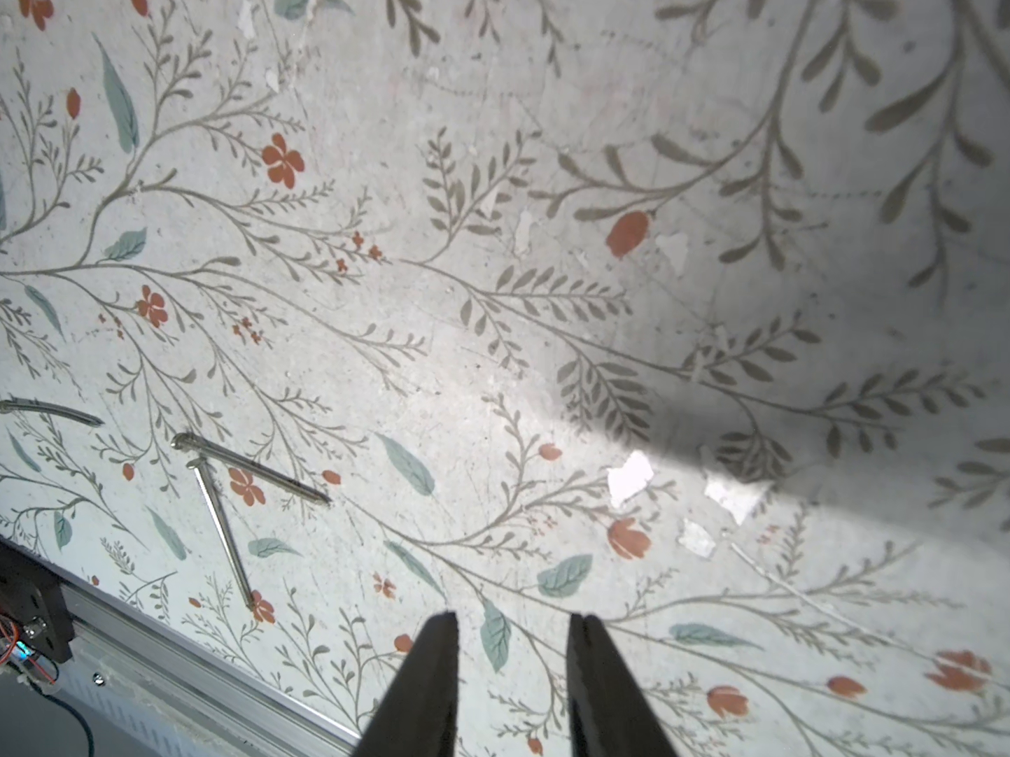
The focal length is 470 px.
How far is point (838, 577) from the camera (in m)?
0.12
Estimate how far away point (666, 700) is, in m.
0.15
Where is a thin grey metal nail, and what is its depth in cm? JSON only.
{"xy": [199, 462], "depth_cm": 19.7}
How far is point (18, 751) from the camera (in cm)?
44.3
